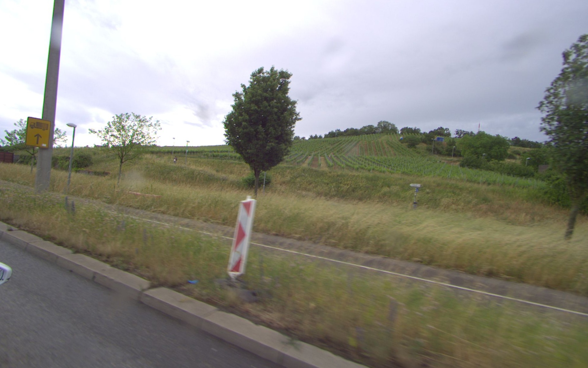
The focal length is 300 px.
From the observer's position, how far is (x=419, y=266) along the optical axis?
8282 mm

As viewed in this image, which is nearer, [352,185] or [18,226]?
[18,226]

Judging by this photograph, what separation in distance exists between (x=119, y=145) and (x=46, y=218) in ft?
52.7

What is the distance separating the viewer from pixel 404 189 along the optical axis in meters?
33.1

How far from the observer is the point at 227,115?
50.5ft

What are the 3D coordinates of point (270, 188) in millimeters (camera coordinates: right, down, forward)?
(-2649, -437, 32739)

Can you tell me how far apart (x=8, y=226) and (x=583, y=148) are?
1536 cm

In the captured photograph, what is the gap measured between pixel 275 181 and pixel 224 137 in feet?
82.7

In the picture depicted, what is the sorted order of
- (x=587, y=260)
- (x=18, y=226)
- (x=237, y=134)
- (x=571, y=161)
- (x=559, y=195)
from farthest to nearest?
(x=559, y=195)
(x=237, y=134)
(x=571, y=161)
(x=587, y=260)
(x=18, y=226)

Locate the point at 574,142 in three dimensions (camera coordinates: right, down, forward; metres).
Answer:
(9.44, -1.63, 10.23)

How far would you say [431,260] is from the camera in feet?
28.2

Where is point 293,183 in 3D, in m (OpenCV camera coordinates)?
(-0.19, -1.04, 38.74)

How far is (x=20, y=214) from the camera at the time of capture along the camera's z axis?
6670mm

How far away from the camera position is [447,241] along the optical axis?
9183mm

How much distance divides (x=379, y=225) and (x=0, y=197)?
10206 millimetres

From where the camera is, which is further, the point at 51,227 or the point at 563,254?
the point at 563,254

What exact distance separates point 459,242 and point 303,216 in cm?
535

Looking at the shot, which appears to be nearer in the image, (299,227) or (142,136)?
(299,227)

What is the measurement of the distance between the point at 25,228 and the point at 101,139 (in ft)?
58.2

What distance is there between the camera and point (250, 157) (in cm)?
1548

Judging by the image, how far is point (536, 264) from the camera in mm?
7936

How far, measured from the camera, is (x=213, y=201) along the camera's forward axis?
14.4 metres

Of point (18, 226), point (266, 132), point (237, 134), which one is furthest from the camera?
point (237, 134)
